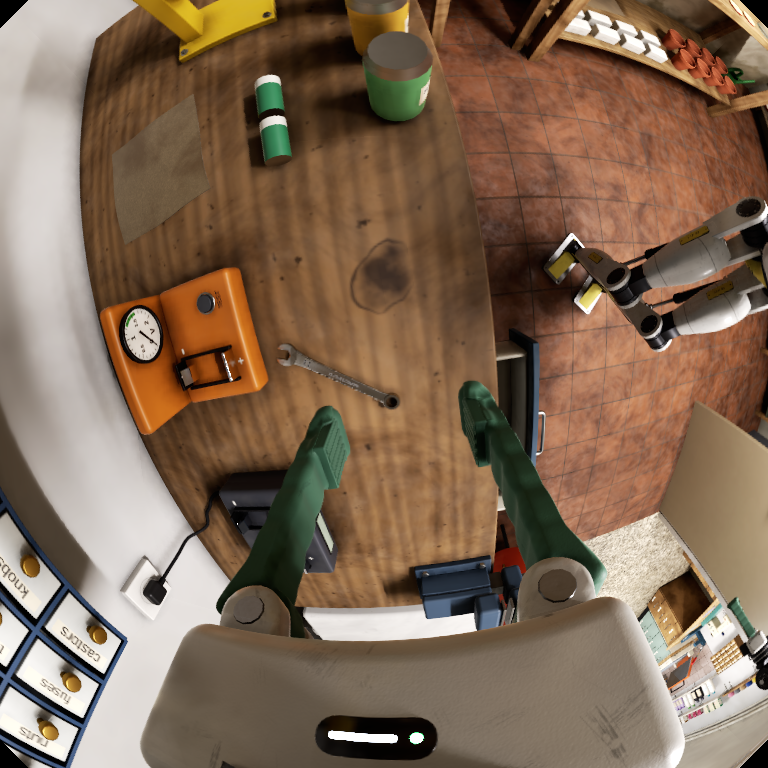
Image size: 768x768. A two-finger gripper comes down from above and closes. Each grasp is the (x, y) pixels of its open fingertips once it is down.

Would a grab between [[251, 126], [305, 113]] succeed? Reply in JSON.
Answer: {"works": false, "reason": "slips"}

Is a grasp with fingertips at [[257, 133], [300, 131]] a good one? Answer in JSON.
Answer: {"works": true}

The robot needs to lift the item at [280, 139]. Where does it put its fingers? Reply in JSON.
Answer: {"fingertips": [[259, 149], [299, 137]]}

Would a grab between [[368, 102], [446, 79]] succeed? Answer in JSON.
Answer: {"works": false, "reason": "slips"}

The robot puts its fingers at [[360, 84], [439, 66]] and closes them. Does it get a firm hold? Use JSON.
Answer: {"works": true}

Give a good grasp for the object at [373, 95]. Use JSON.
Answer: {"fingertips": [[353, 71], [441, 72]]}

